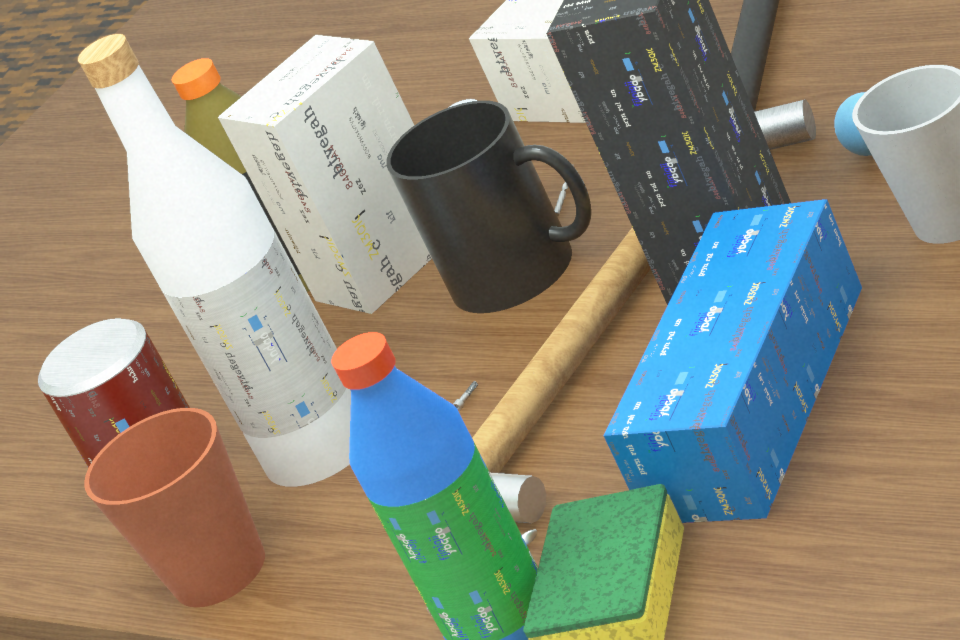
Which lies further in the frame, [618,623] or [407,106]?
[407,106]

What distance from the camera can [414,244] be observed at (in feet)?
5.83

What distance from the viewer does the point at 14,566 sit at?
1.69 meters

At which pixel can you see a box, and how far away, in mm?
(666, 119), 1537 mm

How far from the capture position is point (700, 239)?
1544mm

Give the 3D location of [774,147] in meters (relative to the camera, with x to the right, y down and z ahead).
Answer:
(0.192, -0.112, 1.720)

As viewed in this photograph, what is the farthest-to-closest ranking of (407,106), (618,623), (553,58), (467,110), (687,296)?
(407,106) → (553,58) → (467,110) → (687,296) → (618,623)

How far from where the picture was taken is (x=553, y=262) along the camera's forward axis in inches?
66.90

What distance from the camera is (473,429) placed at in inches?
63.07

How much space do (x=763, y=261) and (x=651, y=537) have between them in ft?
0.64

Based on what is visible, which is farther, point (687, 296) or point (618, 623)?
point (687, 296)

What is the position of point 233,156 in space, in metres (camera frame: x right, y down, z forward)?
(-0.165, -0.109, 1.764)

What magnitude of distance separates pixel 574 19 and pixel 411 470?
0.32 metres

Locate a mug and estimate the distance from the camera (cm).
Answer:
(486, 205), 166.0 cm

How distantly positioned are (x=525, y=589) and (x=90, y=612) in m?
0.34

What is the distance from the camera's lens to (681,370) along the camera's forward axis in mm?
1442

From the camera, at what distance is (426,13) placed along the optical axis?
211.5 cm

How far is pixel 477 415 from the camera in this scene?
5.291 ft

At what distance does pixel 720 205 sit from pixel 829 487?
0.22m
